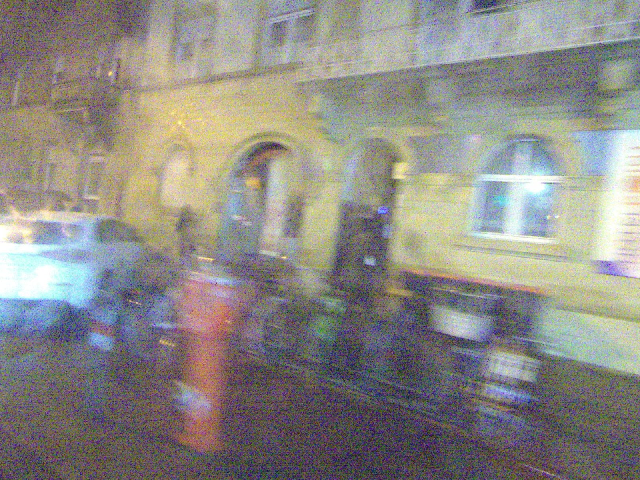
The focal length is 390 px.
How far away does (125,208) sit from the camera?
41.9 feet

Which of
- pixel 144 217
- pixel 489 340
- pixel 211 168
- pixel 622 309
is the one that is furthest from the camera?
pixel 144 217

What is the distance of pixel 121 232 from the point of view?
6.15 m

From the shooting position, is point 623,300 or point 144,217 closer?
point 623,300

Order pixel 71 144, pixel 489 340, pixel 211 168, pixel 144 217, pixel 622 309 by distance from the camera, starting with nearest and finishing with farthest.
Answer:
pixel 489 340 < pixel 622 309 < pixel 211 168 < pixel 144 217 < pixel 71 144

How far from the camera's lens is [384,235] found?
1124cm

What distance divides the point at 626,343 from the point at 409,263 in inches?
140

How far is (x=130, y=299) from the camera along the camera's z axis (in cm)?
707

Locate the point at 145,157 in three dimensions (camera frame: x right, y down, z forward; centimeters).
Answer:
(-560, -254, 1249)

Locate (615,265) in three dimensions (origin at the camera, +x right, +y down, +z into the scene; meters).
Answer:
(4.61, 0.40, 6.41)

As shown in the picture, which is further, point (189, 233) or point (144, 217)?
point (144, 217)

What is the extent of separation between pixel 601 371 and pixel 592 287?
1.27m

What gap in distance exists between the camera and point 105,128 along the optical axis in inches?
511

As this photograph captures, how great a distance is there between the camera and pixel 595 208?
21.6 feet

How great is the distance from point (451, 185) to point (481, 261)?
1.48 meters

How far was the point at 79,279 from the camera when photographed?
15.9 feet

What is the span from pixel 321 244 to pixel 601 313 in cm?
521

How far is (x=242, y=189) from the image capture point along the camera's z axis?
450 inches

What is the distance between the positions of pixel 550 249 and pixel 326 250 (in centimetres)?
431

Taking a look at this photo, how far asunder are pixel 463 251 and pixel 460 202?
903 millimetres

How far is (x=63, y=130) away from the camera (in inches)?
551

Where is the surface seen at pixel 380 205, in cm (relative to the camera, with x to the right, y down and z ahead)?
(162, -90, 1084)

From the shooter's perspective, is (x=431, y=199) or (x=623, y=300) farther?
(x=431, y=199)
